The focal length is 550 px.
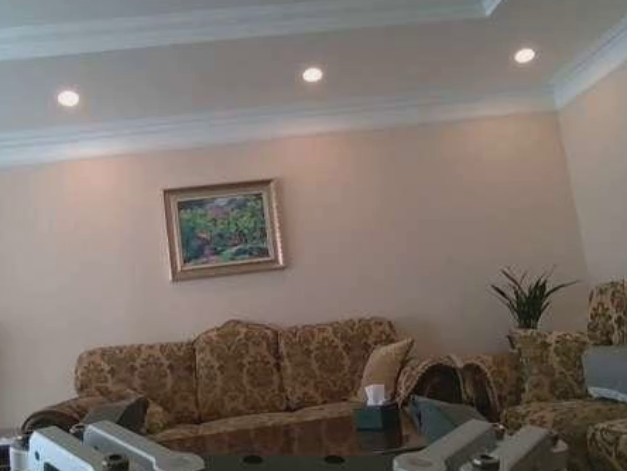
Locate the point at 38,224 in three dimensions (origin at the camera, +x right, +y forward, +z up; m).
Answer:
(-1.871, 3.606, 0.083)

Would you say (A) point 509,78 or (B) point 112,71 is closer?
(B) point 112,71

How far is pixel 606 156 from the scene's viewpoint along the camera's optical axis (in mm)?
3954

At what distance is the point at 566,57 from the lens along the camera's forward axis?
158.42 inches

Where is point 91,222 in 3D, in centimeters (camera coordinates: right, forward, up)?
(-152.2, 366.7, 9.1)

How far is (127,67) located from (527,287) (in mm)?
3035

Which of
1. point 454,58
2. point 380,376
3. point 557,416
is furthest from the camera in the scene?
point 454,58

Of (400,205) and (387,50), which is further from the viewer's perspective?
(400,205)

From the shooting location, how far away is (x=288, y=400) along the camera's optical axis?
331.2cm

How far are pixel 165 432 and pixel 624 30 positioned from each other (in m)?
3.600

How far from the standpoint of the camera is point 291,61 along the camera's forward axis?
134.09 inches

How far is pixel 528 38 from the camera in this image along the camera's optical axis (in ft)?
11.976

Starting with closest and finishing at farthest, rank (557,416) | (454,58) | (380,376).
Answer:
(557,416)
(380,376)
(454,58)

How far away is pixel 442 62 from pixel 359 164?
2.761ft

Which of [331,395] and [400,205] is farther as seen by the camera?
[400,205]

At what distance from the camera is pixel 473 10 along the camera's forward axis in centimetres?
326.6

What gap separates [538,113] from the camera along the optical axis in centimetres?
437.2

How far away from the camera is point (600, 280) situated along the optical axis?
13.117ft

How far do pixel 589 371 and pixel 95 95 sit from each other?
306.4 centimetres

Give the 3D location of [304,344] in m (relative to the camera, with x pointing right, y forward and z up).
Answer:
(-0.060, 3.427, -0.680)

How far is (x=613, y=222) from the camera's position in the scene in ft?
12.880

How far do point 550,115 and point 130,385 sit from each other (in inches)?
140.32

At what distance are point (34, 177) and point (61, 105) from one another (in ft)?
1.900
